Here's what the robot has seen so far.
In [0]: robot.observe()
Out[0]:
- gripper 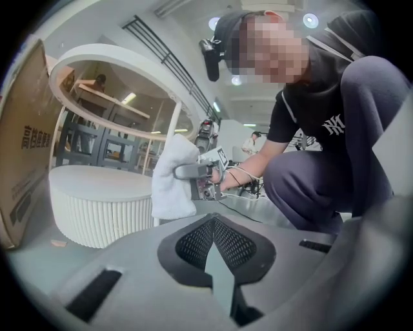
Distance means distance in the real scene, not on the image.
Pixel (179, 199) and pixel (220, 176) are 135 mm apart.
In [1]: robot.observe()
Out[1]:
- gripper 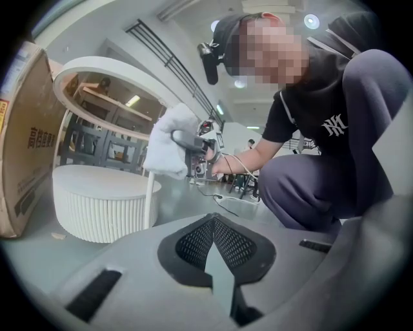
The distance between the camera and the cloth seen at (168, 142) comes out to 178 mm.
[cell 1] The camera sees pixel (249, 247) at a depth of 57 mm.
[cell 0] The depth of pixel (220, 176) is 262 mm.
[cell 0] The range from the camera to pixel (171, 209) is 149 mm.
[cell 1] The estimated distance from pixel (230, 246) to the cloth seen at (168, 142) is 187 mm.
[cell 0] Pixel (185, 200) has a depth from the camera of 167 mm.
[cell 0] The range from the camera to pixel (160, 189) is 146 mm.
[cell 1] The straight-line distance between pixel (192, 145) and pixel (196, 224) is 170 mm.
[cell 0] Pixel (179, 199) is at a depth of 162 mm.
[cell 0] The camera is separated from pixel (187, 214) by 164 mm.
